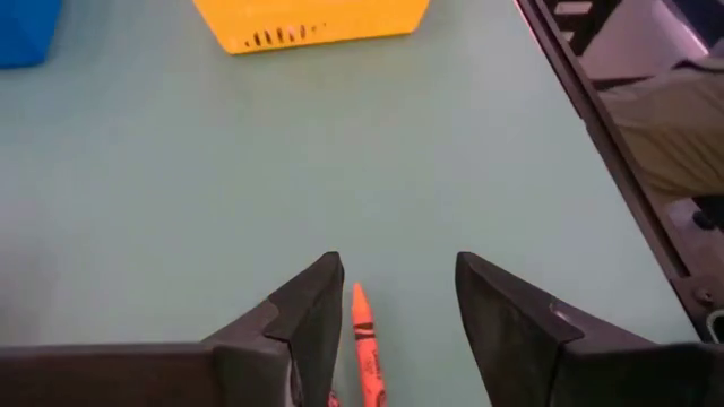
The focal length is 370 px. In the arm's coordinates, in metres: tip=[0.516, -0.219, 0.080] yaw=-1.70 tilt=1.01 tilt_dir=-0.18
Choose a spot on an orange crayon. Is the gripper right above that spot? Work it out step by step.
Orange crayon: at (367, 346)
Spot straight below the gripper: (377, 338)
Gap right in the picture ~ -0.006 m
Gap up in the picture ~ -0.008 m
Picture right, in the arm's axes = (cos(yaw), sin(yaw)) = (cos(-1.70), sin(-1.70)) = (-0.129, -0.992)
Picture up, in the arm's axes = (-sin(yaw), cos(yaw)) = (0.992, -0.129)
Move = gap right * picture right + gap up * picture up = -0.006 * (-0.129, -0.992) + (-0.008) * (0.992, -0.129) = (-0.007, 0.007) m
New position = tip + move = (0.516, -0.219) + (-0.007, 0.007) = (0.509, -0.212) m
Length of the move = sqrt((-0.007)**2 + 0.007**2) = 0.010 m
Lined up (within 0.02 m)? 0.010 < 0.02, so yes
